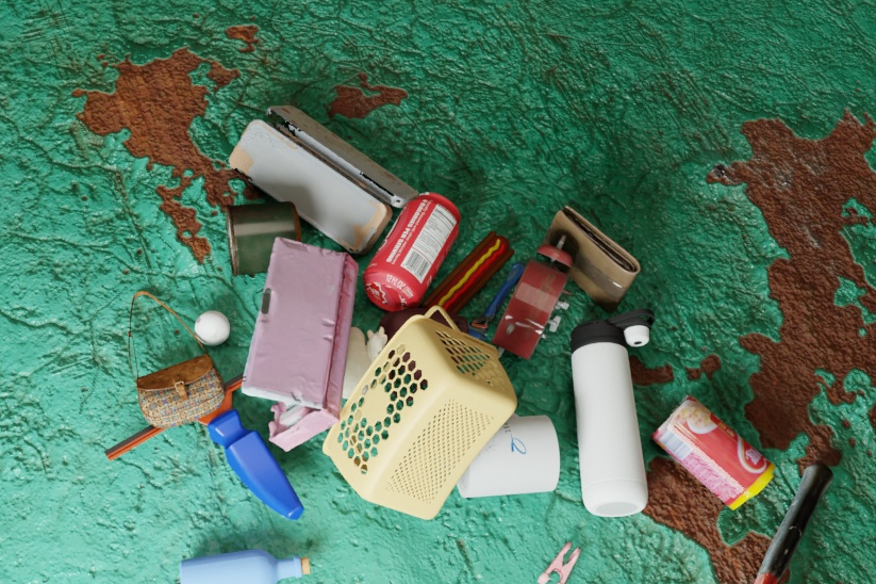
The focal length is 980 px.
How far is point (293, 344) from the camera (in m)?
1.00
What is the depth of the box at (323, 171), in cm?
123.3
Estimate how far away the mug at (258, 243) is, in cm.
116.9
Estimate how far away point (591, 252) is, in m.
1.16
